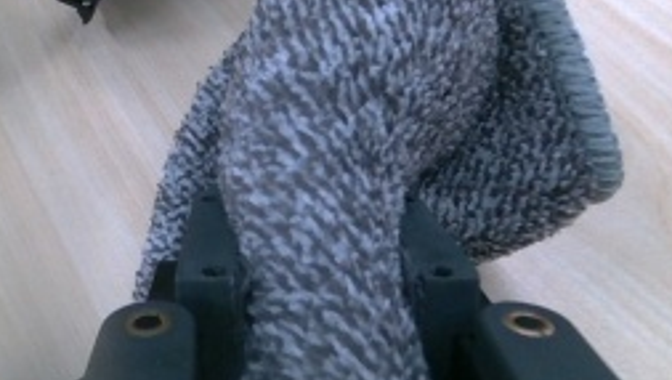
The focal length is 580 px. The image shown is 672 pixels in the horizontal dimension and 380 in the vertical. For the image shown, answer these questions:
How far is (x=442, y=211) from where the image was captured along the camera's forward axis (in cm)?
10.6

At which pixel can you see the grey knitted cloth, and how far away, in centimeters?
[381,144], 8.4 centimeters

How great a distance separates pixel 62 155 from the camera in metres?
0.17

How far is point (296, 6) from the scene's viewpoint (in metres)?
0.09

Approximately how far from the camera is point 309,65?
0.08 meters

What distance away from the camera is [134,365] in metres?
0.06

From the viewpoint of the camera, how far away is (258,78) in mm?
83

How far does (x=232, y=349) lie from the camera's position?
2.83 inches

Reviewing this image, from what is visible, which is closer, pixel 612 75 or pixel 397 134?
pixel 397 134

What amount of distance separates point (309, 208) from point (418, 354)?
0.075 feet

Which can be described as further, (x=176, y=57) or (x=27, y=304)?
(x=176, y=57)

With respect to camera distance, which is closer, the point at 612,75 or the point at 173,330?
the point at 173,330

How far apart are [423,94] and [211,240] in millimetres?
37

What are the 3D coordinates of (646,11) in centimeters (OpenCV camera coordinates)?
(9.6, -5.6, 19.7)

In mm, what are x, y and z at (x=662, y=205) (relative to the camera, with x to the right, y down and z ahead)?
(84, 4, 163)

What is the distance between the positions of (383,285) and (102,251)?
10.6 cm

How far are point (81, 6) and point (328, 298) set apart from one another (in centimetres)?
14.8

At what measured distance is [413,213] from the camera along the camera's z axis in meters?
0.09
